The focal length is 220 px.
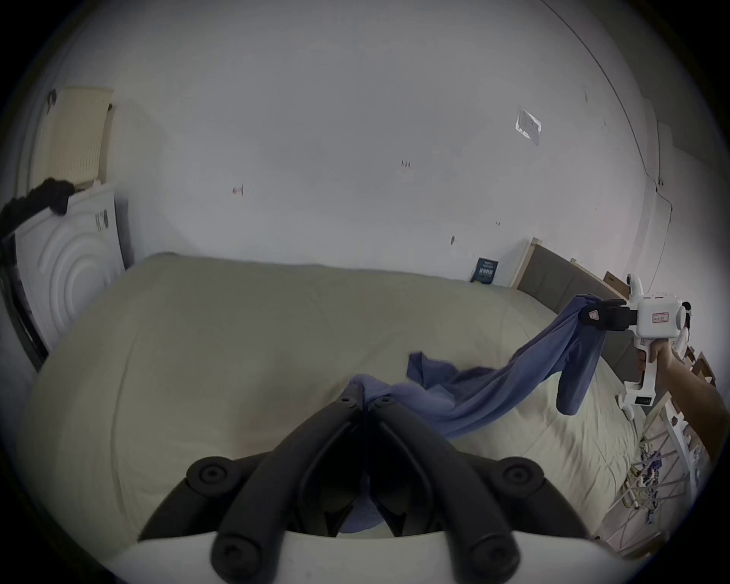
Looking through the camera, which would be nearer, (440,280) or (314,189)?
(314,189)

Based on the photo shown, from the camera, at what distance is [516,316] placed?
0.779 metres

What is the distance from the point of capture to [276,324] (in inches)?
18.80

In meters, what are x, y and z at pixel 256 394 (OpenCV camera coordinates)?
(-0.183, 0.172, 0.310)

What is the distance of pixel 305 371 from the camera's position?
38.0 cm

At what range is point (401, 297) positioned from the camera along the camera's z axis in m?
0.731

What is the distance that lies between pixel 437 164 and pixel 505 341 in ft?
2.455

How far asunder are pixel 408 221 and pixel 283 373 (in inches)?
30.79

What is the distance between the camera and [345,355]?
17.36 inches

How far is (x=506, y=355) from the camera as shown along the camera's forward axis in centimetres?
53.7

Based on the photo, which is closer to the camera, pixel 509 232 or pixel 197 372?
pixel 197 372

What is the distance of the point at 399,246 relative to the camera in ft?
3.106

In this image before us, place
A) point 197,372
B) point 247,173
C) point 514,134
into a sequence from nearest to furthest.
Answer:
point 197,372
point 247,173
point 514,134

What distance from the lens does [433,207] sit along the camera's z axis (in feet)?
2.903

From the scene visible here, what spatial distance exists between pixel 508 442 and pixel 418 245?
84.5 cm

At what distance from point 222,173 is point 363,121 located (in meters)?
0.572

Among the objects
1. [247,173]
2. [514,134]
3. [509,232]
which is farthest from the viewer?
[509,232]

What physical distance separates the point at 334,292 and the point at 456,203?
0.703 m

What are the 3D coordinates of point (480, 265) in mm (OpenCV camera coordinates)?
(650, -154, 1106)

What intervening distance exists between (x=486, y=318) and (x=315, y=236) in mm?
737

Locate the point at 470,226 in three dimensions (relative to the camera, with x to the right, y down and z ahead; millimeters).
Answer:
(531, -333, 975)

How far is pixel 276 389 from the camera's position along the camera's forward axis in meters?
0.330

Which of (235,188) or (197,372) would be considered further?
(235,188)
